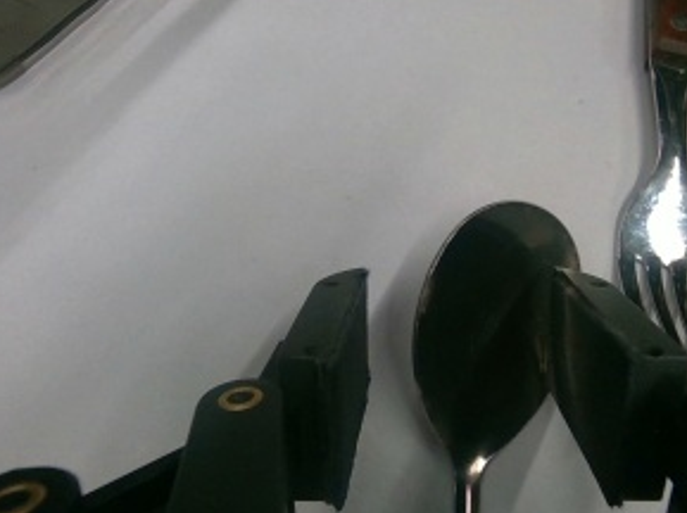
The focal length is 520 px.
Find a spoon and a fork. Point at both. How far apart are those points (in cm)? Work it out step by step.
Spoon: at (478, 326), depth ≈ 9.3 cm
Fork: at (664, 222), depth ≈ 12.9 cm
Difference in the image plane ≈ 5.6 cm
Depth difference = 12.9 - 9.3 = 3.6 cm
Total distance = √(difference in the image plane² + depth difference²) = √(5.6² + 3.6²) = 6.7 cm
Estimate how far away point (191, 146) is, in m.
0.130
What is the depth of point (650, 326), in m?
0.075
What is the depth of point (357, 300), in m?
0.088
